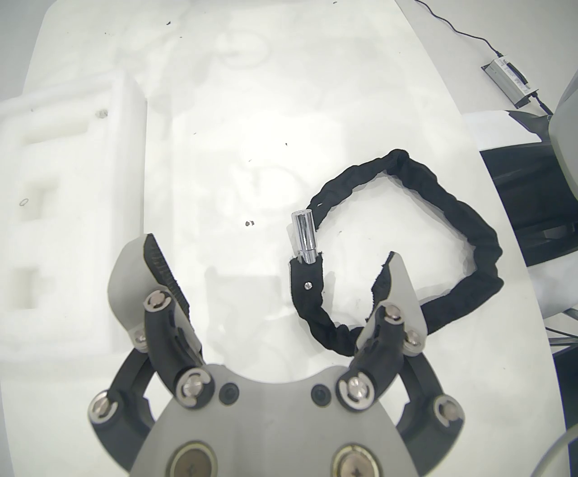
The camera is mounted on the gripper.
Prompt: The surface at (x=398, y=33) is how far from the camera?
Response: It's 29.1 cm away.

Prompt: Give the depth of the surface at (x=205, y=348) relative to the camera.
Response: I'd estimate 20.4 cm.

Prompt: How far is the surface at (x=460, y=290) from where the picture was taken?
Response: Maybe 20.2 cm.

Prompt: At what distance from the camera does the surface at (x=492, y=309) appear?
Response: Around 20.7 cm.

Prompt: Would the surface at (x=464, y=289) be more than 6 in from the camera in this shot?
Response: Yes.

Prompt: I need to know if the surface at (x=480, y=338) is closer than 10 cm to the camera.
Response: No.

